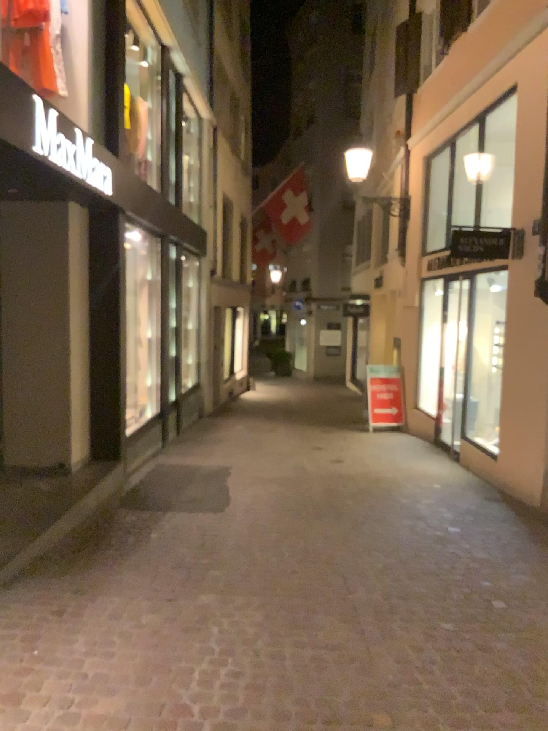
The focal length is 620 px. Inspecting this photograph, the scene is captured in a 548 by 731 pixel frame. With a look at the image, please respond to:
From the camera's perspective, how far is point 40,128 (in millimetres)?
4129

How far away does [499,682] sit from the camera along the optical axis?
9.45 ft

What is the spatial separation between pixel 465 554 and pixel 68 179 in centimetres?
414

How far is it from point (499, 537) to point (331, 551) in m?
1.43

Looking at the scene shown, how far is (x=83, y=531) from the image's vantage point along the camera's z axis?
4.72 metres

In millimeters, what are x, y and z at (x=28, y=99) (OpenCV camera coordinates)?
(-1497, -1577, 3771)

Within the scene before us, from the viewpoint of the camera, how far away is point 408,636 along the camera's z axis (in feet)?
10.8

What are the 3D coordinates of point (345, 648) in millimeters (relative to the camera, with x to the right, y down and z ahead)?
(372, 1491, 3158)

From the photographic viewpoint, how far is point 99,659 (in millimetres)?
2934

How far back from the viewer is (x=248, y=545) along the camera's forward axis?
4.65 meters

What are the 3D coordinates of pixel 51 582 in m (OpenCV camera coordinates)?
(-1.35, 1.37, 3.76)

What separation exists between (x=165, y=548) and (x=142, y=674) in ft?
5.50

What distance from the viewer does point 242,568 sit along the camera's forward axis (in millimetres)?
4188

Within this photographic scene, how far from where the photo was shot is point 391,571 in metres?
4.21

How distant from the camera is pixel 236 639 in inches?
126
